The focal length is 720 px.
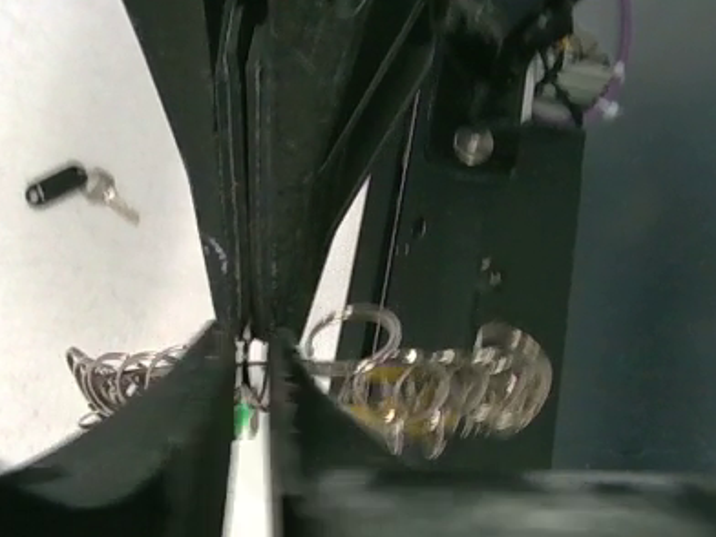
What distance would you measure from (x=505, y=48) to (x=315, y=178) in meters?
0.387

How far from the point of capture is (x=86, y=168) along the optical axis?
20.55 inches

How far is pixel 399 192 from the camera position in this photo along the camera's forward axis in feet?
1.818

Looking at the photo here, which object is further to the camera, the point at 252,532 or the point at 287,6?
the point at 252,532

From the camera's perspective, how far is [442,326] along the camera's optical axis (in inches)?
20.88

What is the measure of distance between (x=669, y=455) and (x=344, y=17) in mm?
502

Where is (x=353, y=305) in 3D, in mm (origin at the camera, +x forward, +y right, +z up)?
(524, -4, -27)

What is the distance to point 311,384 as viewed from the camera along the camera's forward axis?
107 mm

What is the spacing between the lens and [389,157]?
562 mm

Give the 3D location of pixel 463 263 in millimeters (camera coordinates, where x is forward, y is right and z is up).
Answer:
(544, 76, 4)

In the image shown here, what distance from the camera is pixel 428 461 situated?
498 millimetres

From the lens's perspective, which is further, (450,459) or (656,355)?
(656,355)

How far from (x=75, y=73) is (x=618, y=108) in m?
0.432

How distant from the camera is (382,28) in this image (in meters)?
0.138

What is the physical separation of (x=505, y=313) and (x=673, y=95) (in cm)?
23.7

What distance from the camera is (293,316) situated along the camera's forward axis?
155 mm

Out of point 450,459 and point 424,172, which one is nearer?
point 450,459

